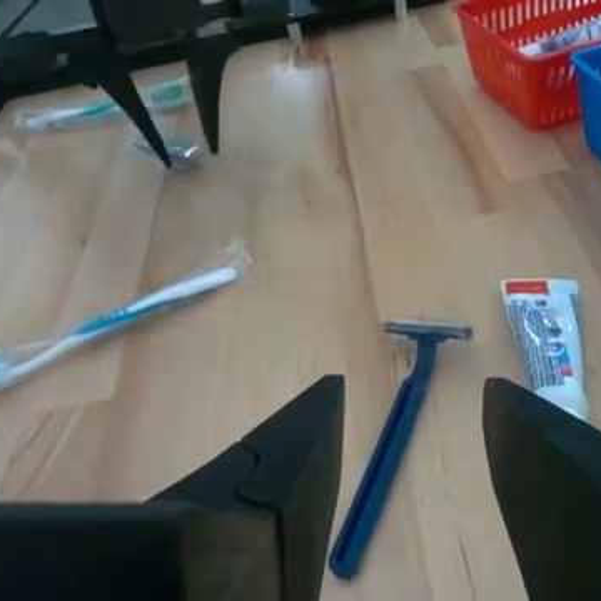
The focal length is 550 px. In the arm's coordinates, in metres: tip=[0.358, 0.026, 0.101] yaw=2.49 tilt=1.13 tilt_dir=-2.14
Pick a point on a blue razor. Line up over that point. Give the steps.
Blue razor: at (403, 423)
Going straight down, the gripper lands at: (457, 579)
Offset right in the picture ≈ -0.017 m
Offset up in the picture ≈ 0.061 m
Picture right, in the arm's axes = (cos(yaw), sin(yaw)) = (cos(2.49), sin(2.49)) = (-0.795, 0.606)
Picture up, in the arm's axes = (-sin(yaw), cos(yaw)) = (-0.606, -0.795)
Move = offset right × picture right + offset up × picture up = -0.017 × (-0.795, 0.606) + 0.061 × (-0.606, -0.795) = (-0.023, -0.059) m
Goal = tip + move = (0.358, 0.026) + (-0.023, -0.059) = (0.335, -0.033) m
Length of the move = √((-0.023)² + (-0.059)²) = 0.063 m
Lined up already (within 0.02 m)? 0.063 ≥ 0.02, so no
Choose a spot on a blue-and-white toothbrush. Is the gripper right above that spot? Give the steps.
Blue-and-white toothbrush: at (95, 326)
Going straight down, the gripper lands at: (457, 579)
Offset right in the picture ≈ -0.181 m
Offset up in the picture ≈ 0.130 m
Picture right, in the arm's axes = (cos(yaw), sin(yaw)) = (cos(2.49), sin(2.49)) = (-0.795, 0.606)
Picture up, in the arm's axes = (-sin(yaw), cos(yaw)) = (-0.606, -0.795)
Move = offset right × picture right + offset up × picture up = -0.181 × (-0.795, 0.606) + 0.130 × (-0.606, -0.795) = (0.065, -0.213) m
Goal = tip + move = (0.358, 0.026) + (0.065, -0.213) = (0.423, -0.187) m
Length of the move = √(0.065² + (-0.213)²) = 0.223 m
Lined up (within 0.02 m)? 0.223 ≥ 0.02, so no
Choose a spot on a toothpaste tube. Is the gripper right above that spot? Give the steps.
Toothpaste tube: at (545, 341)
Going straight down, the gripper lands at: (457, 579)
Offset right in the picture ≈ 0.047 m
Offset up in the picture ≈ 0.089 m
Picture right, in the arm's axes = (cos(yaw), sin(yaw)) = (cos(2.49), sin(2.49)) = (-0.795, 0.606)
Picture up, in the arm's axes = (-sin(yaw), cos(yaw)) = (-0.606, -0.795)
Move = offset right × picture right + offset up × picture up = 0.047 × (-0.795, 0.606) + 0.089 × (-0.606, -0.795) = (-0.091, -0.042) m
Goal = tip + move = (0.358, 0.026) + (-0.091, -0.042) = (0.267, -0.016) m
Length of the move = √((-0.091)² + (-0.042)²) = 0.100 m
Lined up (within 0.02 m)? 0.100 ≥ 0.02, so no
